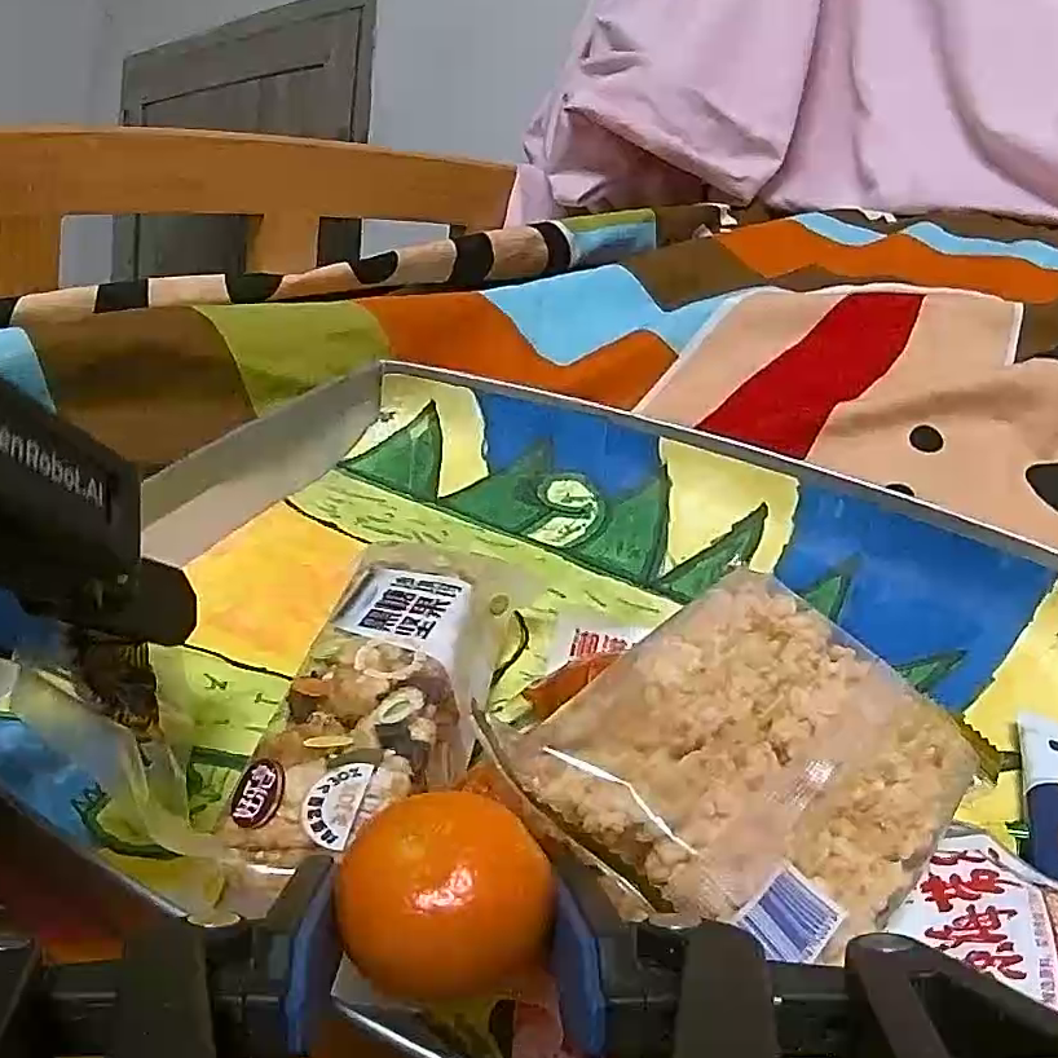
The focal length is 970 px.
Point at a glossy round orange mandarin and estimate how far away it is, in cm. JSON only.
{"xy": [439, 887], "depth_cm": 12.1}
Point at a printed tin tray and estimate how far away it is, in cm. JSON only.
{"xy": [250, 468], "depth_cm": 33.0}
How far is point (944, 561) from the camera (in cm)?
29.4
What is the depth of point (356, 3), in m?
1.250
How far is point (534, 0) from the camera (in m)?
1.027
